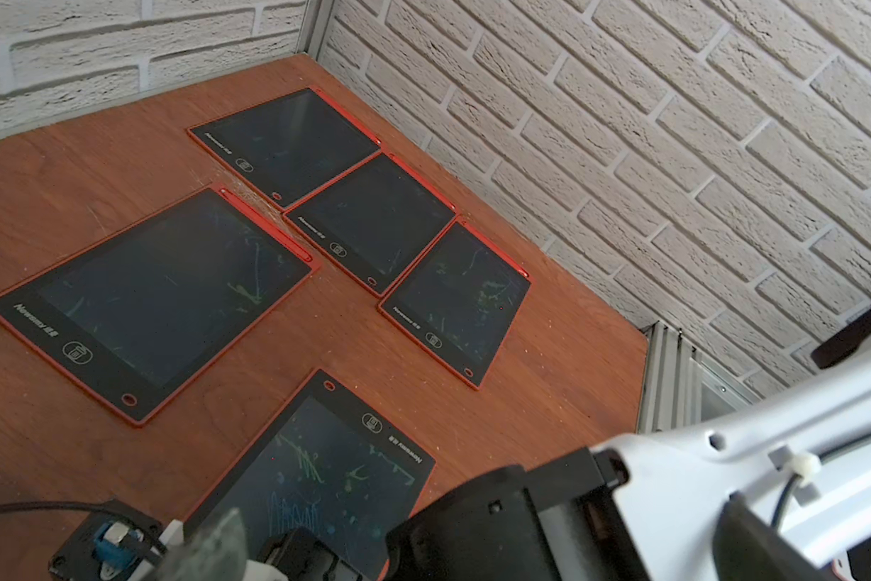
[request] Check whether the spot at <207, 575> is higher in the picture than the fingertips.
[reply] No.
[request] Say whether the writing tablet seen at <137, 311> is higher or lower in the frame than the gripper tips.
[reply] The writing tablet seen at <137, 311> is higher in the frame.
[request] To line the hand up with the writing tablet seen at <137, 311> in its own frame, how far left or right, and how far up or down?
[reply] The gripper should go 11.5 in left and 5.4 in down.
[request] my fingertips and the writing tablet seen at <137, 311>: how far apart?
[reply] 16.7 in, roughly.
